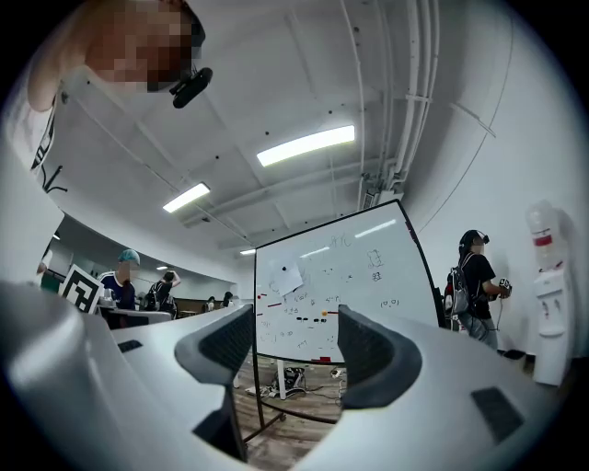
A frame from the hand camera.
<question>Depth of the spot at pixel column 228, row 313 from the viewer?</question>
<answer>7.6 centimetres</answer>
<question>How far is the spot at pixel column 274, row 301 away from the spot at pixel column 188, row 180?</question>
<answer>324.9 centimetres</answer>
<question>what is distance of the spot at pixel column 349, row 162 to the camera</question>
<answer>236.9 centimetres</answer>
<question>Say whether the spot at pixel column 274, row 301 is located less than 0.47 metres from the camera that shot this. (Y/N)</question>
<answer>N</answer>
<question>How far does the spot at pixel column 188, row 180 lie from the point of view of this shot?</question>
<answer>255.6 centimetres</answer>
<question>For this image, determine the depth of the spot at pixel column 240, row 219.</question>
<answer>388.4 centimetres</answer>
